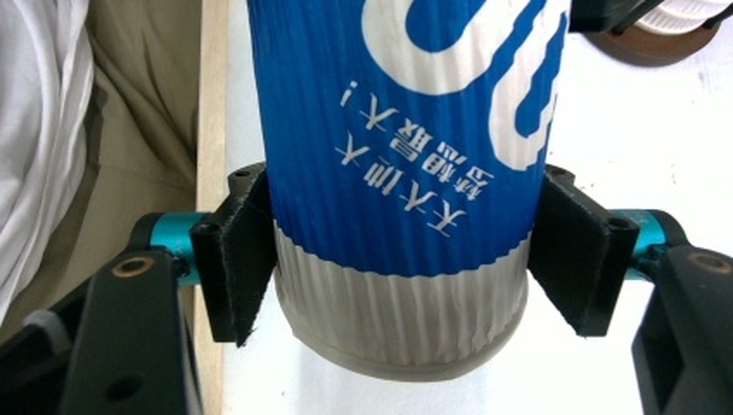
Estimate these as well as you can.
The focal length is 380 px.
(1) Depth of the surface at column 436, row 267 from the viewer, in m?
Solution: About 0.075 metres.
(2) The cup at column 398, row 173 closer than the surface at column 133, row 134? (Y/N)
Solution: Y.
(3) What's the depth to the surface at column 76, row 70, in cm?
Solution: Estimated at 23.8 centimetres.
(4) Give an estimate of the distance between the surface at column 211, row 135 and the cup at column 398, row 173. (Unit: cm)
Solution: Somewhere around 15.6 centimetres.
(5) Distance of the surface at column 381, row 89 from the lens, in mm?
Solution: That's 61 millimetres.
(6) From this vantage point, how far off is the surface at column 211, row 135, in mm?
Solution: Around 194 millimetres.
